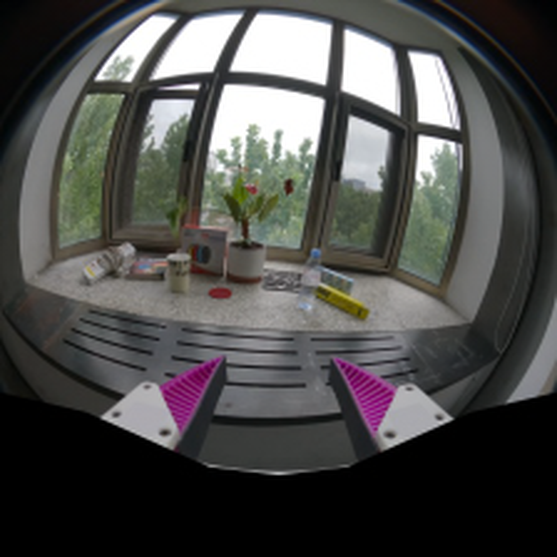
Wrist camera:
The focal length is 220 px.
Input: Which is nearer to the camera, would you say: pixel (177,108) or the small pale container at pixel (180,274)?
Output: the small pale container at pixel (180,274)
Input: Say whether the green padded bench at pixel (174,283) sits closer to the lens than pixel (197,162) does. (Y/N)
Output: I don't see the green padded bench anywhere in the frame.
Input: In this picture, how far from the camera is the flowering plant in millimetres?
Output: approximately 874 mm
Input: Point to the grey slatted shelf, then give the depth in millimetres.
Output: (274,336), 604 mm
